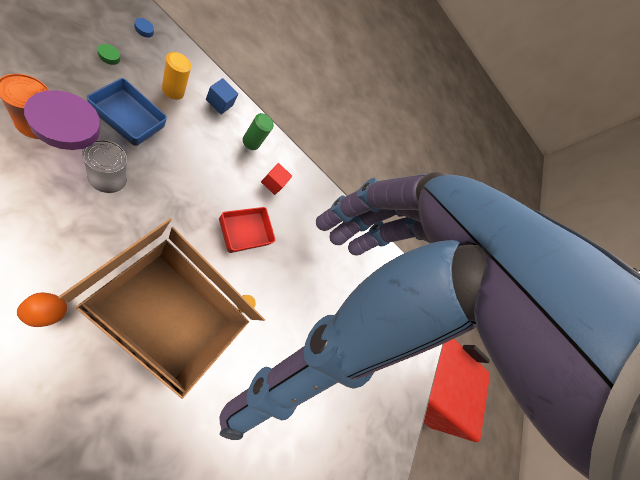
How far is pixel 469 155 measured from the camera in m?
3.244

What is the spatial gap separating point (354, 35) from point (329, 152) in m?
1.353

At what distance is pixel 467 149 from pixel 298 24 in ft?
7.131

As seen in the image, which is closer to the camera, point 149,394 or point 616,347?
point 616,347

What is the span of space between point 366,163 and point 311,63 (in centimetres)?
85.8

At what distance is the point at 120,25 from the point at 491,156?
3.892 m

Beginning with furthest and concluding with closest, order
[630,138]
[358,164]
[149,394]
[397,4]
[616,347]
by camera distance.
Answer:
1. [630,138]
2. [397,4]
3. [358,164]
4. [149,394]
5. [616,347]

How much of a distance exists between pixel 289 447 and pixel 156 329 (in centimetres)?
37.5

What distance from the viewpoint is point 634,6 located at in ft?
10.409

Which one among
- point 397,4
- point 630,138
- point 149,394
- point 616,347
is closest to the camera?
point 616,347

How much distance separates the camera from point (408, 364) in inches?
34.14

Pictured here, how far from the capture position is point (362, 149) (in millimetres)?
2275

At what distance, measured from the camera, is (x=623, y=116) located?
12.704 feet

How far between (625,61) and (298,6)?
403.2cm

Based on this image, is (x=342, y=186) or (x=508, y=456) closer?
(x=342, y=186)

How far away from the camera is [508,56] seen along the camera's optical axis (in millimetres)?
3965

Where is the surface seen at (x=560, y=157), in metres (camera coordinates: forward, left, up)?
(4.363, -3.597, 1.234)

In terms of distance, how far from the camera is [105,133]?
23.06 inches

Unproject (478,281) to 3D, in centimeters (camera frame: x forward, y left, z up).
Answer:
(7.7, -4.2, -1.1)

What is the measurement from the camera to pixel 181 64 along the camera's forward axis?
0.610m

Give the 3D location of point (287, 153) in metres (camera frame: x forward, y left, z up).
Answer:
(0.823, 0.092, 0.244)

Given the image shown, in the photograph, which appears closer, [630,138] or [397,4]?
[397,4]

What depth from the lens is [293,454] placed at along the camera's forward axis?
0.624 metres
